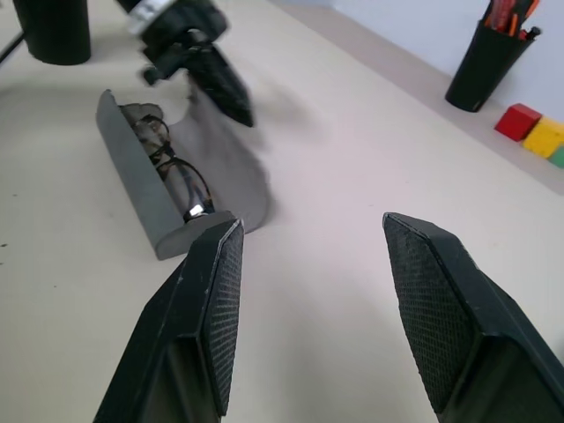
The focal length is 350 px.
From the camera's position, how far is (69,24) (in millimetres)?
341

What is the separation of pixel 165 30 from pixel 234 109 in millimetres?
80

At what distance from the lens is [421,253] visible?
7.7cm

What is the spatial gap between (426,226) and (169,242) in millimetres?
166

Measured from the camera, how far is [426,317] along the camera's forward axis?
2.88 inches

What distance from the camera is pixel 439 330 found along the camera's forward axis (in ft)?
0.22

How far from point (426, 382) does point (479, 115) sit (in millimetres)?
589

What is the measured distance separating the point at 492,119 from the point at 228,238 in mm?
602

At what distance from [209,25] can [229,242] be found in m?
0.25

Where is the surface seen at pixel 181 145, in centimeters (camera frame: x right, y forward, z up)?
(-8.5, 30.6, 5.6)

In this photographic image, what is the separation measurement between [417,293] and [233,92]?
25.4 centimetres

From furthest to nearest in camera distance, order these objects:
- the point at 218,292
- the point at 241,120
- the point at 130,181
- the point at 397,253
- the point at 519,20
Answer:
the point at 519,20
the point at 241,120
the point at 130,181
the point at 397,253
the point at 218,292

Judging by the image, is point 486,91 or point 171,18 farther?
point 486,91

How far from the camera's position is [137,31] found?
0.874 ft

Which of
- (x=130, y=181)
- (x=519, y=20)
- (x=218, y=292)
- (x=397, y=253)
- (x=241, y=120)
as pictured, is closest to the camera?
(x=218, y=292)

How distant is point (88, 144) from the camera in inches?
11.13

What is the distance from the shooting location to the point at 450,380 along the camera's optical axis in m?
0.06

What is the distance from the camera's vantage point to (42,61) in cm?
35.4

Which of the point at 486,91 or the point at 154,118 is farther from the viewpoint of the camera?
the point at 486,91

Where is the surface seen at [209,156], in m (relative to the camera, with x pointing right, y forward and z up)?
(-0.059, 0.298, 0.046)

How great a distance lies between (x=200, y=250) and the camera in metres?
0.07

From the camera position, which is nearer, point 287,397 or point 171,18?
point 287,397

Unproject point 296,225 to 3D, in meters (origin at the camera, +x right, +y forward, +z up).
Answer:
(0.014, 0.263, -0.012)
